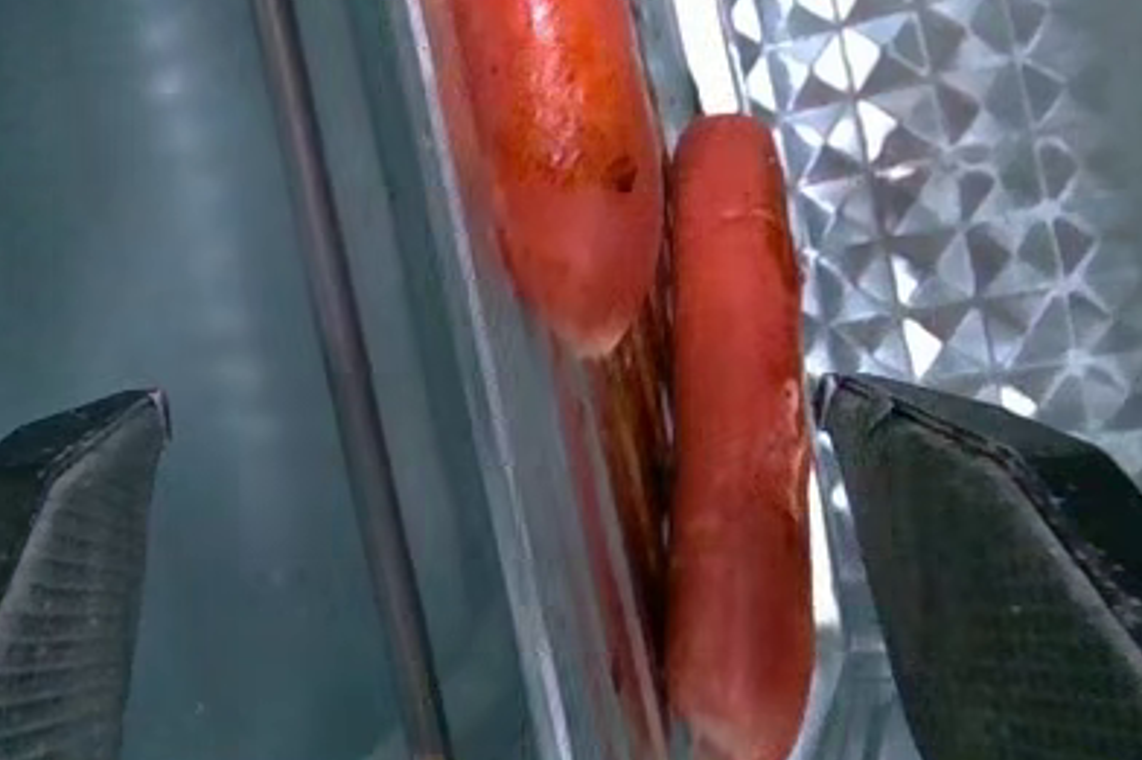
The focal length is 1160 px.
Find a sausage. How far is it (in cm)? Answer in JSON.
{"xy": [738, 639], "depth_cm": 12.2}
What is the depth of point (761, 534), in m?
0.128
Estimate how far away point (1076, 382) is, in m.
0.203
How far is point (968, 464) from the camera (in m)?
0.078
